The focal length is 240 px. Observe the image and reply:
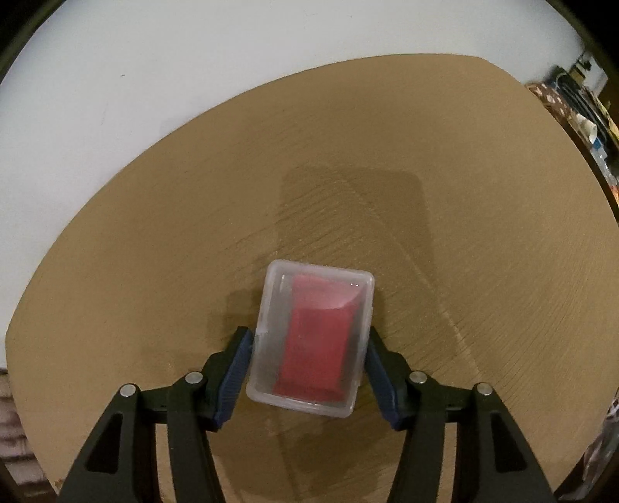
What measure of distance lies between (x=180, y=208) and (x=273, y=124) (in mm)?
104

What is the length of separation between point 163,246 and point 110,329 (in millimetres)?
88

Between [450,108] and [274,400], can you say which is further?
[450,108]

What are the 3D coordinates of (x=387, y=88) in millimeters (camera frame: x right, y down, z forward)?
(79, -179, 177)

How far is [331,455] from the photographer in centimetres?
11.3

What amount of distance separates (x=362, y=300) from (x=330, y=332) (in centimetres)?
2.1

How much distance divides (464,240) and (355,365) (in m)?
0.11

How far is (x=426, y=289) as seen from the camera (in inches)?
5.31

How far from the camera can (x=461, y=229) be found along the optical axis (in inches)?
5.56

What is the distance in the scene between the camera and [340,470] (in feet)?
0.36

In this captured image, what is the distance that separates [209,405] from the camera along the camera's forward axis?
2.64 inches

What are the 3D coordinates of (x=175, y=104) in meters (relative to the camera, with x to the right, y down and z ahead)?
(-0.127, -0.157, 0.163)

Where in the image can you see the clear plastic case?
(311, 341)

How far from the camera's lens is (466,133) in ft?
0.52

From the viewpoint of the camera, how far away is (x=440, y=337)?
0.418ft

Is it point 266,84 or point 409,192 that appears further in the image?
point 266,84

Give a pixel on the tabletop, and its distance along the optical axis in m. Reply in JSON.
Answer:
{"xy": [483, 231], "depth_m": 0.139}

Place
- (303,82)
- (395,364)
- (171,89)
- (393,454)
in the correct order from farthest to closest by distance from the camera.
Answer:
1. (303,82)
2. (171,89)
3. (393,454)
4. (395,364)

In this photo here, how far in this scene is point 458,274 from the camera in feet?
0.44
